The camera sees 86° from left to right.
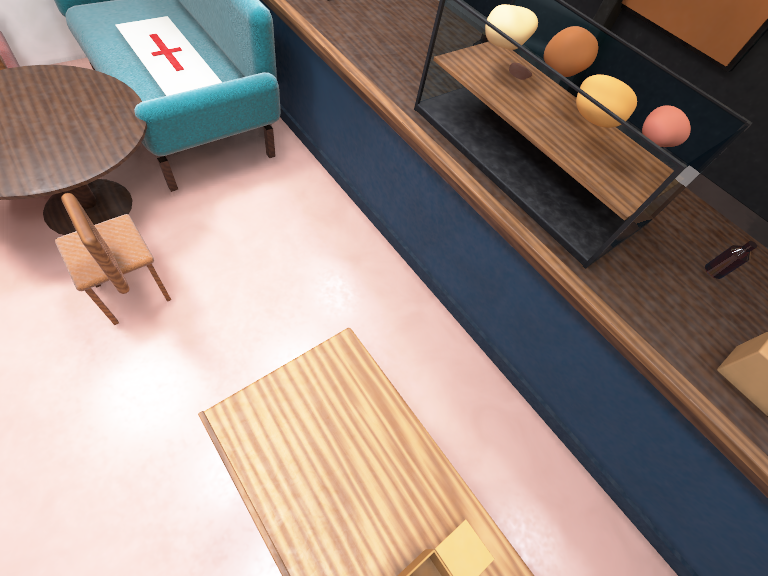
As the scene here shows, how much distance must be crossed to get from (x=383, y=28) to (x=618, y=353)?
8.903ft

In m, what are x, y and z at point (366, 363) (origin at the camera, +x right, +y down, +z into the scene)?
(-0.085, 0.365, 1.999)

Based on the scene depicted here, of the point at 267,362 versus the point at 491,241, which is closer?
the point at 491,241

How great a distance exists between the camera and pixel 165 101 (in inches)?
107.09

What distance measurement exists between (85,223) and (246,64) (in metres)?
1.856

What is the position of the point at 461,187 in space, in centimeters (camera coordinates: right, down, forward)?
(42.7, -55.3, 227.8)

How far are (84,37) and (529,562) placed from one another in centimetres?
496.5

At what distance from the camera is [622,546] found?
2.462 m

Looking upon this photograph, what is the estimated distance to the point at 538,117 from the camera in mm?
2131

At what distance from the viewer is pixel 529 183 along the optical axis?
2.290m

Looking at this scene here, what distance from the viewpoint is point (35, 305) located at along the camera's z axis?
2696 mm

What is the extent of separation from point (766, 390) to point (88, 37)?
195.57 inches

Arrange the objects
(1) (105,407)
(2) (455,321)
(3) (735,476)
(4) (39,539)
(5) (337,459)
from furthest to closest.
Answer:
1. (2) (455,321)
2. (1) (105,407)
3. (4) (39,539)
4. (3) (735,476)
5. (5) (337,459)

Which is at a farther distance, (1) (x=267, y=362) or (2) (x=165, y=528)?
(1) (x=267, y=362)

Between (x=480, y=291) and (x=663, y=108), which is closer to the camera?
(x=663, y=108)

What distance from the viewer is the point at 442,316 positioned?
3123 millimetres

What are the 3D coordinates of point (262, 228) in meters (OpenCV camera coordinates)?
(-0.971, -0.475, 3.305)

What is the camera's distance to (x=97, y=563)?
2.055 meters

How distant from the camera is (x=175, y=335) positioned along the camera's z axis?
273.2 centimetres

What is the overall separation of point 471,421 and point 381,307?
101.1 cm

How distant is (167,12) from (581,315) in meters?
4.232

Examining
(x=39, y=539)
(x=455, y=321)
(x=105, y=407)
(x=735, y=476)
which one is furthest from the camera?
(x=455, y=321)

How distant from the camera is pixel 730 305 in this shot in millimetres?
2100
